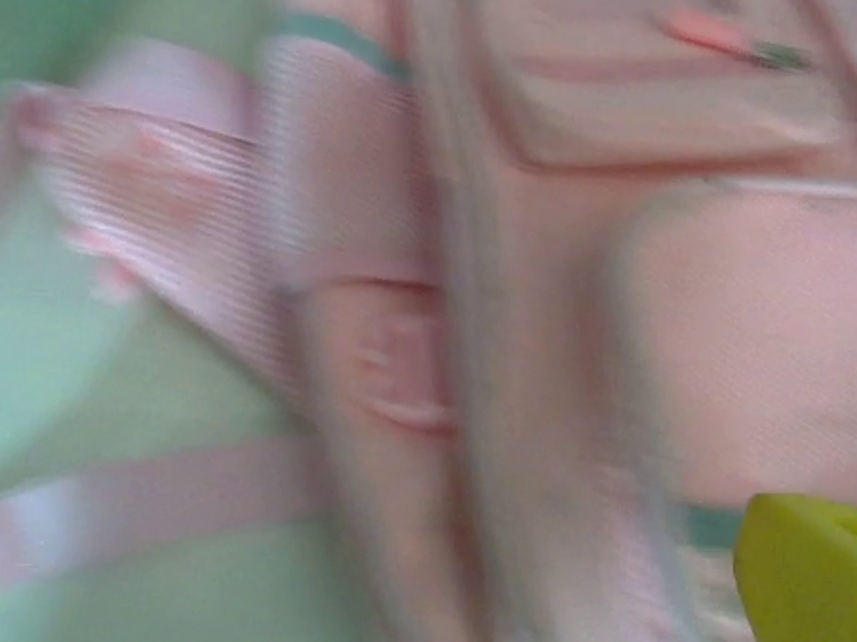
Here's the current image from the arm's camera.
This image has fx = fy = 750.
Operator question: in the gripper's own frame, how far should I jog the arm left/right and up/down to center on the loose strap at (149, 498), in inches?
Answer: Shift 2.5 inches left and 3.6 inches down.
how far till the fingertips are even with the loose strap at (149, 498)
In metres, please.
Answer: Roughly 0.104 metres.
